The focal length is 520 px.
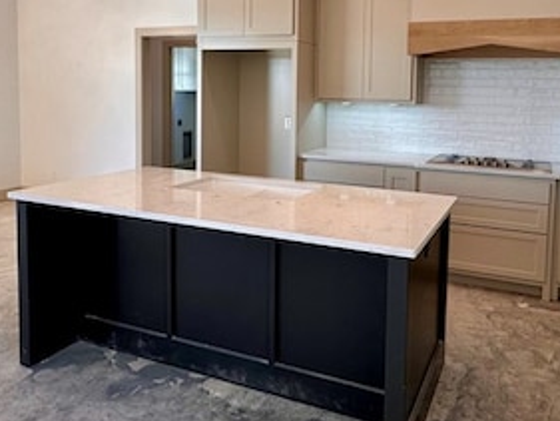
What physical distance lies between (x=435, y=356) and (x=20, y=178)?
5.68 meters

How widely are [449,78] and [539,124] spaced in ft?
2.53

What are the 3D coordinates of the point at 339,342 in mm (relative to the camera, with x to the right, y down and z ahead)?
(276, 541, 2381)

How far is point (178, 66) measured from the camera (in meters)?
6.84

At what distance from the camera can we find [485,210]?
3.60m

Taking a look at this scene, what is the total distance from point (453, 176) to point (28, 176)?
16.9ft

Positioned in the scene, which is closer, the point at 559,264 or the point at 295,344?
the point at 295,344

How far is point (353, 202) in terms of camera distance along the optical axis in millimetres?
2436

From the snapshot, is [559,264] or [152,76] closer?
[559,264]

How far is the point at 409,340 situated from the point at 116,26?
4.86 m

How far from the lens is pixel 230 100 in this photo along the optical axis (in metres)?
4.83

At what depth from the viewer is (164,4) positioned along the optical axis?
5.24 m

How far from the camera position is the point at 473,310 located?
3.49 metres

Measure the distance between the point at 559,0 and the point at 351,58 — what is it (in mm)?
1572

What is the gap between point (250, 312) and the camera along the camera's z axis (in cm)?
257

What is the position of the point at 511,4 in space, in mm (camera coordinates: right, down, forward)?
(1588, -1408, 3266)

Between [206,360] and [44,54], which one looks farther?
[44,54]

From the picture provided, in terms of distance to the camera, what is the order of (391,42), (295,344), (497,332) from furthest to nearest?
(391,42), (497,332), (295,344)

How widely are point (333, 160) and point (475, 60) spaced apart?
1379 mm

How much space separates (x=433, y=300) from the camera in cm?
253

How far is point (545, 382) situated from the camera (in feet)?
8.75

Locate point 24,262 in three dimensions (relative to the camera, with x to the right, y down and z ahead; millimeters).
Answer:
(-1225, 215, 2770)

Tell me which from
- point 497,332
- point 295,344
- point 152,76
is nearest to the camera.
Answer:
point 295,344
